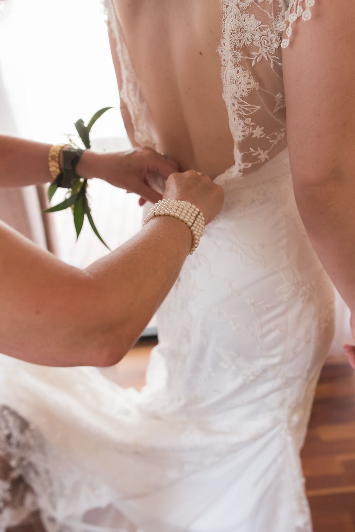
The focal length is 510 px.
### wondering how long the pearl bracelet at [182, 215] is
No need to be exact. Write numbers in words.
fifty-nine millimetres

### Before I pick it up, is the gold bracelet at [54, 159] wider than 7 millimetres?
yes

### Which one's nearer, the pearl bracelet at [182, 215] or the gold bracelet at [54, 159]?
the pearl bracelet

